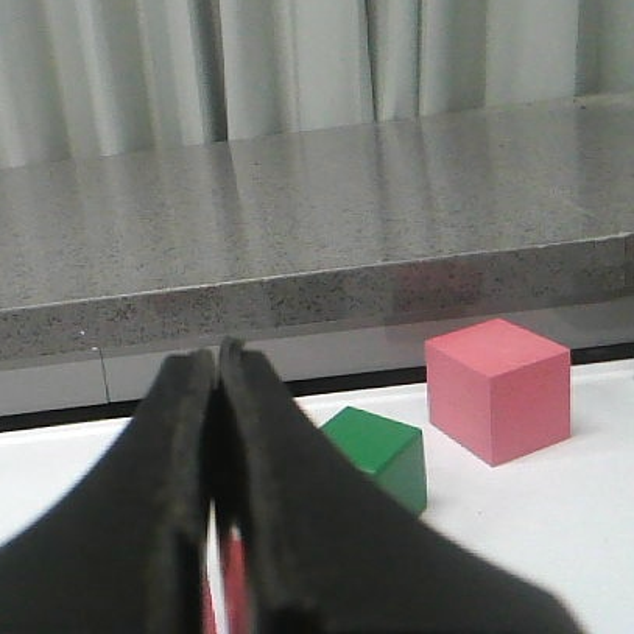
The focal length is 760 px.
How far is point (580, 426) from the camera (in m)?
0.486
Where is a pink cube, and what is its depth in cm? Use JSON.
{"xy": [497, 377], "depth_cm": 44.4}
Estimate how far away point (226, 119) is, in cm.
118.0
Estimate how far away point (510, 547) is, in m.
0.393
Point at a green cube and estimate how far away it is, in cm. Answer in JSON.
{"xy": [383, 446], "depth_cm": 40.8}
